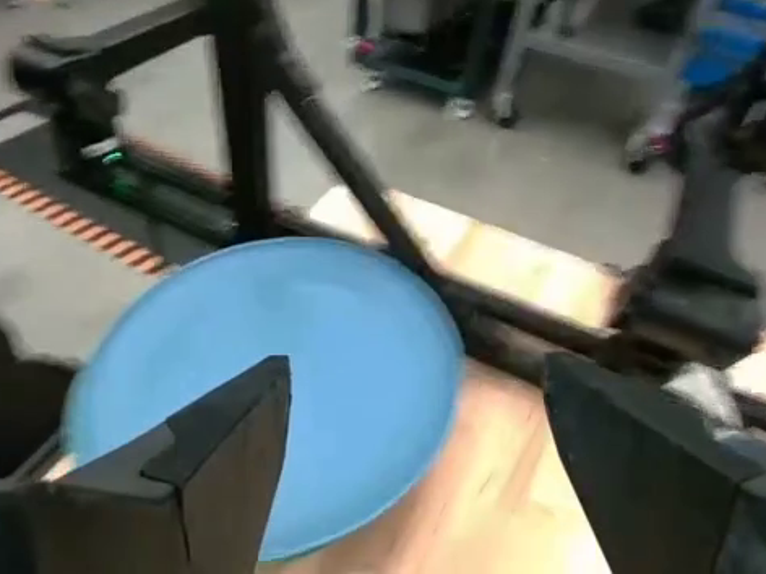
1. Is the blue plate near (346, 380) left or right of the gripper, and by how much (inches)? A rough figure will do. Format: JSON Count right as positive.
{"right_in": -1}
2. How far is it, along the gripper's heading, from the fingertips to the blue plate near (346, 380) (inches)? A rough figure will do. Format: JSON
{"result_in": 10}
3. My hand camera: how far up or down to the blue plate near (346, 380) from my aim (inches)? A rough figure will do. Format: JSON Positive means up.
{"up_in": -6}
